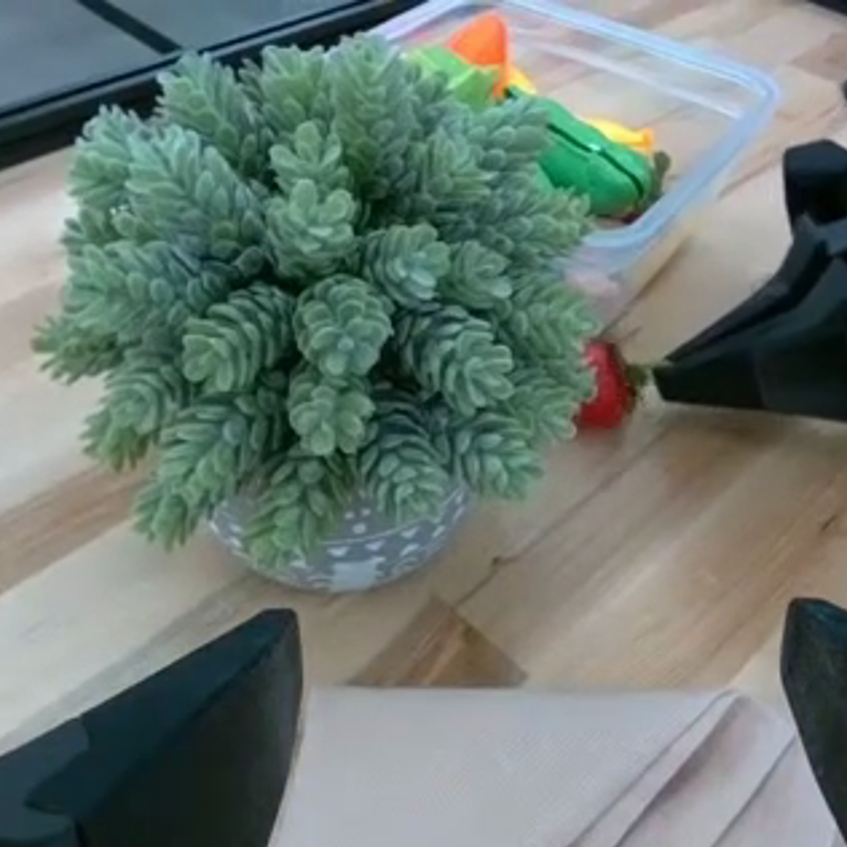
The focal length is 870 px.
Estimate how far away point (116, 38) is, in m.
2.362
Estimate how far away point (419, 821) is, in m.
0.207
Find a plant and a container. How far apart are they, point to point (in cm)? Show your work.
Plant: pixel (322, 317), depth ~ 18.0 cm
Container: pixel (607, 68), depth ~ 53.1 cm
Gap in the image plane ~ 25.4 cm
Depth gap = 53.1 - 18.0 = 35.1 cm
Total distance = sqrt(gap in the image plane**2 + depth gap**2) = sqrt(25.4**2 + 35.1**2) = 43.3 cm
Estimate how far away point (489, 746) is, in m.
0.220
